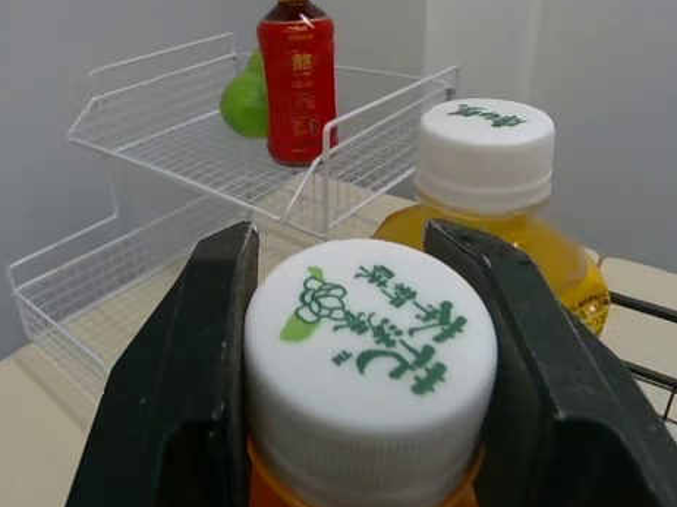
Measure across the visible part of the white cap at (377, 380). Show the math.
Real span ≈ 2.8 cm
Opposite edges: (248, 380), (493, 380)
Apparent span = 493 - 248 = 245 px
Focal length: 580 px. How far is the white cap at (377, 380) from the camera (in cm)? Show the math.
Distance from the camera = focal length × real span / apparent span = 580 × 2.8 / 245 = 6.6 cm
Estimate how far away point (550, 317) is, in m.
0.069
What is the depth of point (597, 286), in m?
0.122
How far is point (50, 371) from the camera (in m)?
0.491
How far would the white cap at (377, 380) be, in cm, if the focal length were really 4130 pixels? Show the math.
Distance from the camera = focal length × real span / apparent span = 4130 × 2.8 / 245 = 47.2 cm
